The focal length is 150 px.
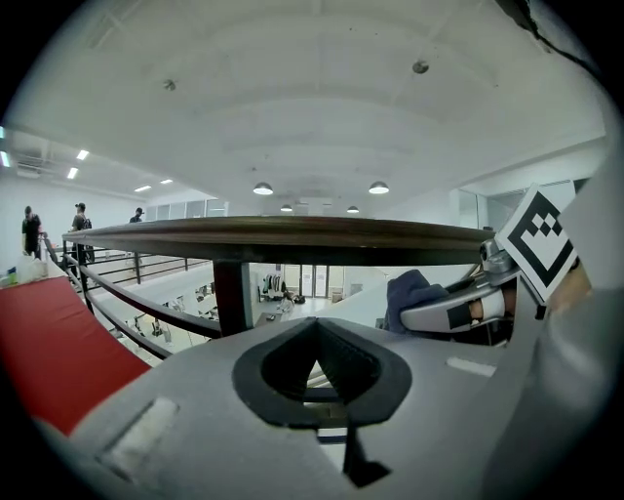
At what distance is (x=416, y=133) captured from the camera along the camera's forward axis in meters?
2.60

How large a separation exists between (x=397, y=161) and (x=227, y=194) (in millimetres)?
5596

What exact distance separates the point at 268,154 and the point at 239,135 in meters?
1.09

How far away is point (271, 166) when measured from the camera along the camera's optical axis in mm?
4542

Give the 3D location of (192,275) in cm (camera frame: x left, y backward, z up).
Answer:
(284.5, -280.1, -70.5)

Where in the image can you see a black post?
(231, 292)

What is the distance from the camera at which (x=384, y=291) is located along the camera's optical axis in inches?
69.14

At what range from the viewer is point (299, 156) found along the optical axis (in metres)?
4.12

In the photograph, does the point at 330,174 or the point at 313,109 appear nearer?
the point at 313,109

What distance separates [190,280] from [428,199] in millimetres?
6218

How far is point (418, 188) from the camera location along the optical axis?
141.11 inches

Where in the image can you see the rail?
[292,238]

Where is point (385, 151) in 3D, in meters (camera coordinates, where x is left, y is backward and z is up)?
(-1.987, -3.551, 2.660)

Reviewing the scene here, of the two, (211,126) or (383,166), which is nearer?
(211,126)

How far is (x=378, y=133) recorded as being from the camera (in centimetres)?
291.7

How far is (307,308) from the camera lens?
7117 millimetres

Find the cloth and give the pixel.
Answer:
[412,292]

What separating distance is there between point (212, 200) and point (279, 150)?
10.300 feet

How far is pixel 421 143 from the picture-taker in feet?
9.52

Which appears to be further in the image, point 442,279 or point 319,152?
point 319,152
